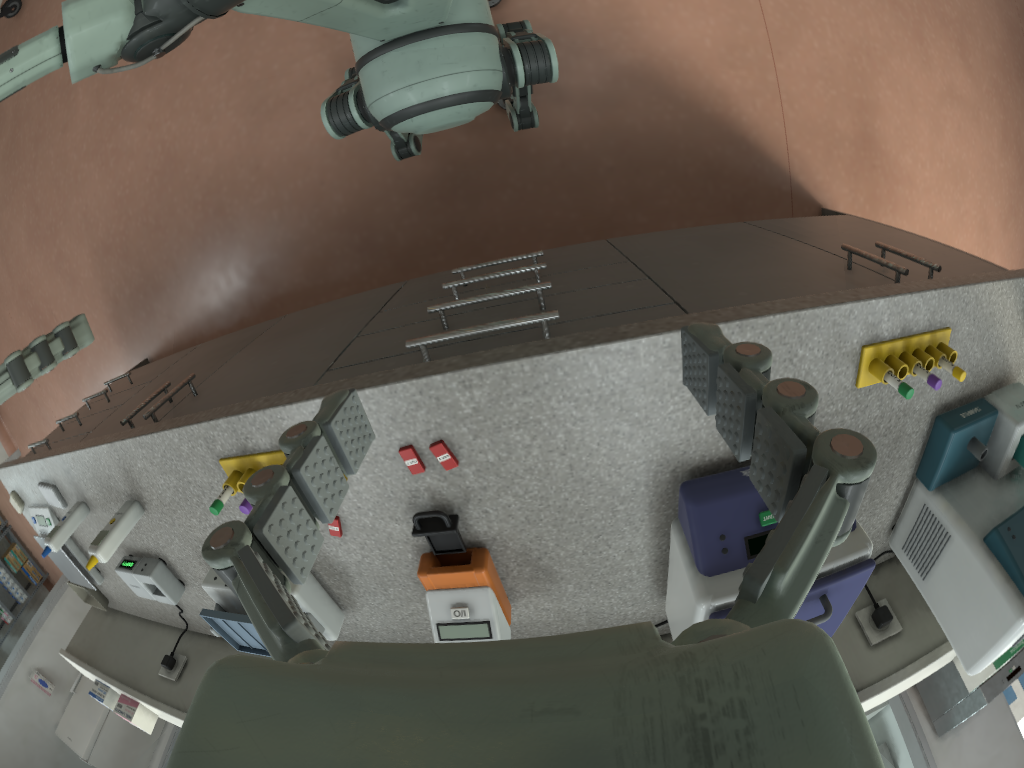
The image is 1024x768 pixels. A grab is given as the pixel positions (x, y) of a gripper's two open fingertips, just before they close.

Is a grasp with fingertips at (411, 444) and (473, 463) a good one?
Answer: No

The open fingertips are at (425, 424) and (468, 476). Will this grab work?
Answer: Yes

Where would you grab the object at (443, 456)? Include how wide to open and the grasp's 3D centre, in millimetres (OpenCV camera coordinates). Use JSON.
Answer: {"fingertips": [[429, 459], [459, 447]], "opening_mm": 42, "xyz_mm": [-78, 80, 490]}

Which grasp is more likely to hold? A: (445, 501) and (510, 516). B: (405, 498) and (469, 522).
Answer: B

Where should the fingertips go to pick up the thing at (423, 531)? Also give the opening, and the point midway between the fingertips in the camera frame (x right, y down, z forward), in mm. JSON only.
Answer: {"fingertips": [[405, 506], [469, 519]], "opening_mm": 83, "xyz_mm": [-94, 164, 527]}

